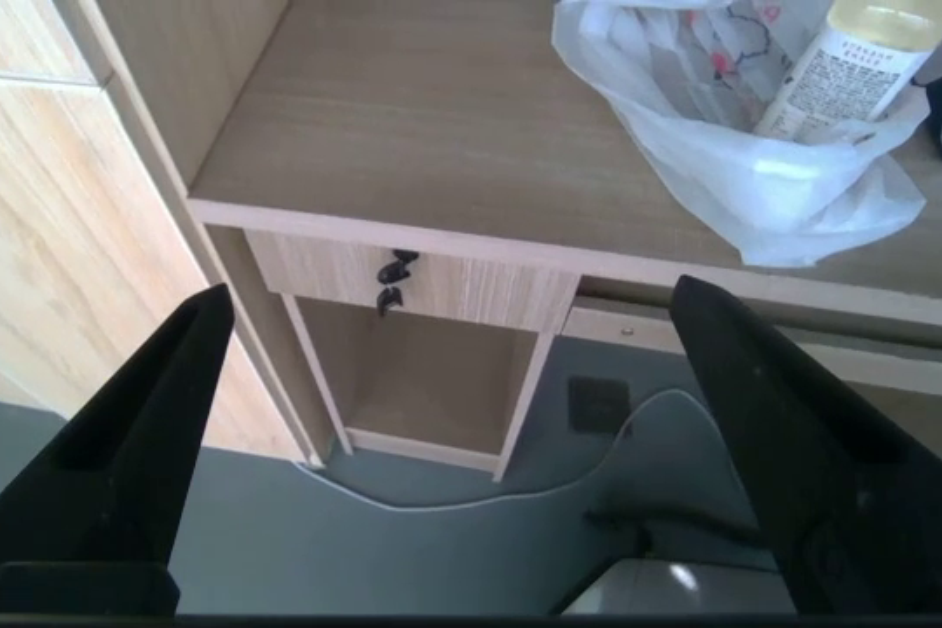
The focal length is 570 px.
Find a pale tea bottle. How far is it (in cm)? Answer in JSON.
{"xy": [871, 63], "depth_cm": 34.0}
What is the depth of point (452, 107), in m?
0.470
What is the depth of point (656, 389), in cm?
106.2
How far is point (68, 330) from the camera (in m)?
0.655
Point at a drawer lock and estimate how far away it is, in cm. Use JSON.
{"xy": [396, 278], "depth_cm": 45.3}
